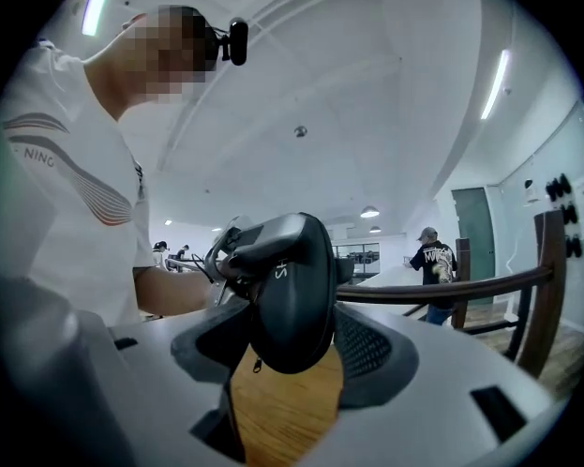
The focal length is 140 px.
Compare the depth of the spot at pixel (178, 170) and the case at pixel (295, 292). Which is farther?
the spot at pixel (178, 170)
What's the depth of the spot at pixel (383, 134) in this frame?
2.2 meters
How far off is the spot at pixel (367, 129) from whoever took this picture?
2.2 meters
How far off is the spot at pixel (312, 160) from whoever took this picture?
3.2 meters
